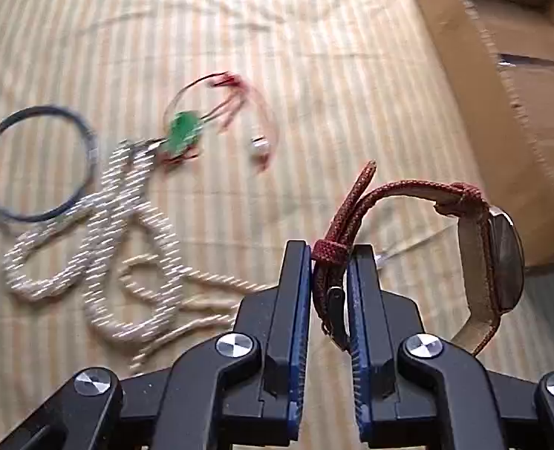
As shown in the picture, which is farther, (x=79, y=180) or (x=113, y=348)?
(x=79, y=180)

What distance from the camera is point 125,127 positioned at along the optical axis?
23.6 cm

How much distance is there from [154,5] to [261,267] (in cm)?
18.3

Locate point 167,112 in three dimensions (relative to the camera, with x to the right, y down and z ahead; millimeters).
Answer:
(-62, -61, 244)

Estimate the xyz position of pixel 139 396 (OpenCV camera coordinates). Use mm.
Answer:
(-25, 32, 78)

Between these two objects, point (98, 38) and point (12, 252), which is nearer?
point (12, 252)

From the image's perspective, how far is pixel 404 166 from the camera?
0.261 m

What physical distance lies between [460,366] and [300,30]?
0.866ft

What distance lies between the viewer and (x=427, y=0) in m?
0.294

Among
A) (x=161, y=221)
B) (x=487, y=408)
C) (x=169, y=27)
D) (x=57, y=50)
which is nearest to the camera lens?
(x=487, y=408)

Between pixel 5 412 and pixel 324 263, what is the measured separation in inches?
6.73

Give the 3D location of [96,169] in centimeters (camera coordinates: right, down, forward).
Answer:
(-9.4, -2.6, 22.4)

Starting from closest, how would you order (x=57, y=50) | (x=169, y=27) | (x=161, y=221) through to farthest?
(x=161, y=221) < (x=57, y=50) < (x=169, y=27)

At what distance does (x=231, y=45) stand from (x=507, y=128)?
0.573ft

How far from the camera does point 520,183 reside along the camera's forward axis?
0.733 ft

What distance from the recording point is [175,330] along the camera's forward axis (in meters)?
0.205

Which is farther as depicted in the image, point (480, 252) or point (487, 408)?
point (480, 252)

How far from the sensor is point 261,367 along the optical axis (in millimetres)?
83

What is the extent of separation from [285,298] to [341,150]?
0.172 metres

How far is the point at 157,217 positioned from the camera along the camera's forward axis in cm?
21.9

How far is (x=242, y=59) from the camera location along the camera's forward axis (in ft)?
0.880

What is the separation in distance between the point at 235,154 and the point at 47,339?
0.449ft

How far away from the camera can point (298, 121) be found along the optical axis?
0.259 metres
